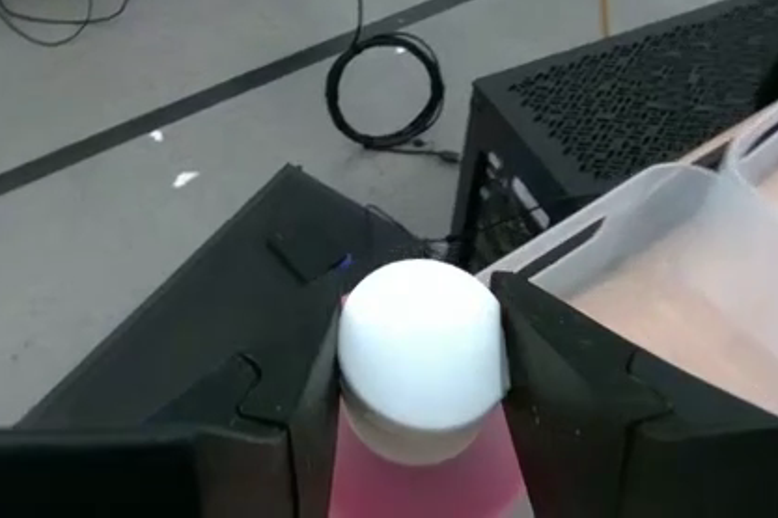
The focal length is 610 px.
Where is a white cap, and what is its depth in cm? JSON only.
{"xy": [420, 319], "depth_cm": 8.6}
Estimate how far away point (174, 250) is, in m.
1.35
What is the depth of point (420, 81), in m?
1.62
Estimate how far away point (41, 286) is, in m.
1.30
